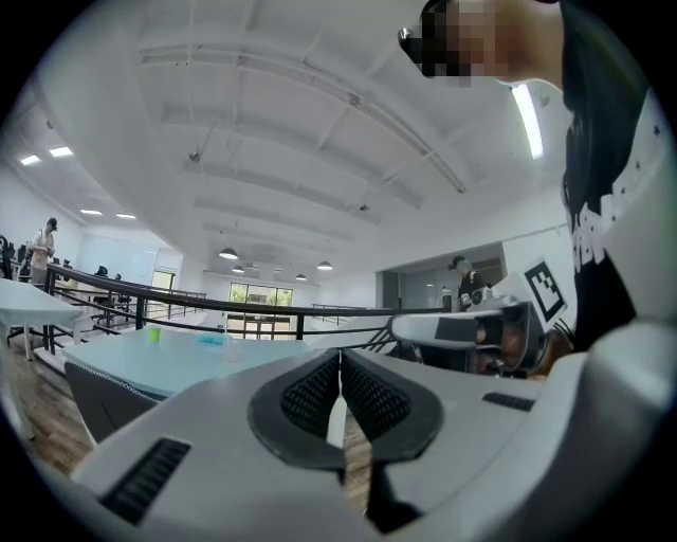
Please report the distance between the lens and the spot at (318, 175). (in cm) 346.0 centimetres.
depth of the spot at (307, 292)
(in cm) 735.3 centimetres.
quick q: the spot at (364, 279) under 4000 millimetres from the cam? No.
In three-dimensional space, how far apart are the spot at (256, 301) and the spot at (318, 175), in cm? 568.7 centimetres.
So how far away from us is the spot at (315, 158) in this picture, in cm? 264.5 centimetres.
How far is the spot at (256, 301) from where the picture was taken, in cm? 655.6 centimetres.
